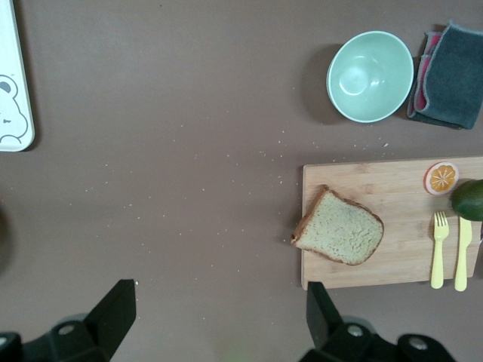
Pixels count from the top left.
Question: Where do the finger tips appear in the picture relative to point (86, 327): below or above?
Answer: In the picture, the finger tips are above point (86, 327).

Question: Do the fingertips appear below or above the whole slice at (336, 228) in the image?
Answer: In the image, the fingertips are below the whole slice at (336, 228).

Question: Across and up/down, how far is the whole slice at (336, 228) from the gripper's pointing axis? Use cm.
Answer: Go 17.1 cm right and 5.7 cm down.

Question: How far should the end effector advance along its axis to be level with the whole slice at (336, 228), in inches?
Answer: Something like 12.7 in.

